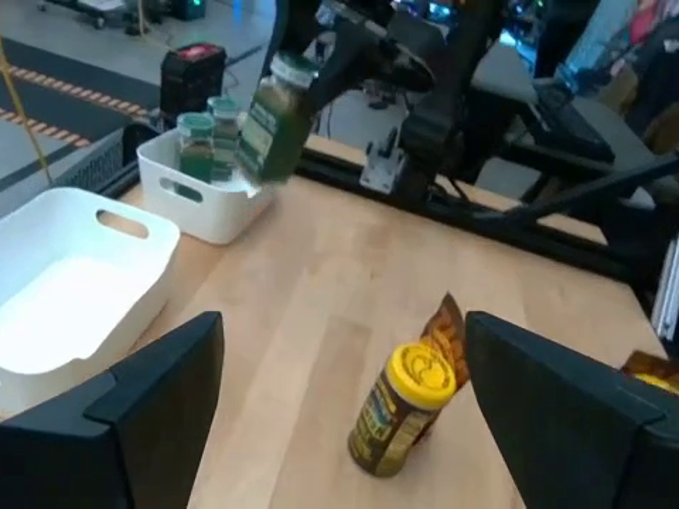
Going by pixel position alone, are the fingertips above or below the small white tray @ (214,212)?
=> Below
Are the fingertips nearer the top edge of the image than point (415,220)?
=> No
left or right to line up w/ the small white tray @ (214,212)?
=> Left
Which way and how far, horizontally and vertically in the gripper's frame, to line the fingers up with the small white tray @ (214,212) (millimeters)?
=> Left by 108 mm / down by 73 mm
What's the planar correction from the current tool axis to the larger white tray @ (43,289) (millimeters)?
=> Left by 256 mm / down by 120 mm
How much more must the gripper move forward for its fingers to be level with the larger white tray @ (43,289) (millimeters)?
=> 302 mm
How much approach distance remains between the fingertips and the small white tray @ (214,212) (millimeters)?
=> 410 mm
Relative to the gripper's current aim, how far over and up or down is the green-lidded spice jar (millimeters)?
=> Left by 34 mm / up by 31 mm
